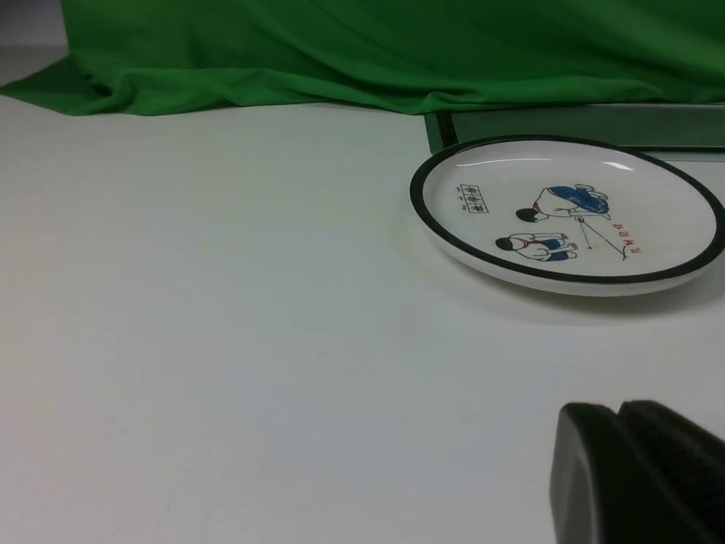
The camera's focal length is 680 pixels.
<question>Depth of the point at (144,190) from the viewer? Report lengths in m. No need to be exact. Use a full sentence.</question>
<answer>The point at (144,190) appears at a camera distance of 0.48 meters.</answer>
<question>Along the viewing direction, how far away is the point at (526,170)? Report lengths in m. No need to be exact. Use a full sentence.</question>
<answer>In camera coordinates, the point at (526,170) has a depth of 0.49 meters.</answer>
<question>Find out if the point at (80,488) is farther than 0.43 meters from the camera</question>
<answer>No.</answer>
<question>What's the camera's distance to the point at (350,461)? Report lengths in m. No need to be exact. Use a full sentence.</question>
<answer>The point at (350,461) is at a depth of 0.28 meters.</answer>
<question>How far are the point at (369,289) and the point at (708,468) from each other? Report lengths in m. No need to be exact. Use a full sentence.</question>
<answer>The 3D distance between the point at (369,289) and the point at (708,468) comes to 0.29 meters.</answer>
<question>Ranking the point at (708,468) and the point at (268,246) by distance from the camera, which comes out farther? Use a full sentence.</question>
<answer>Between the point at (708,468) and the point at (268,246), the greater distance from the camera belongs to the point at (268,246).</answer>
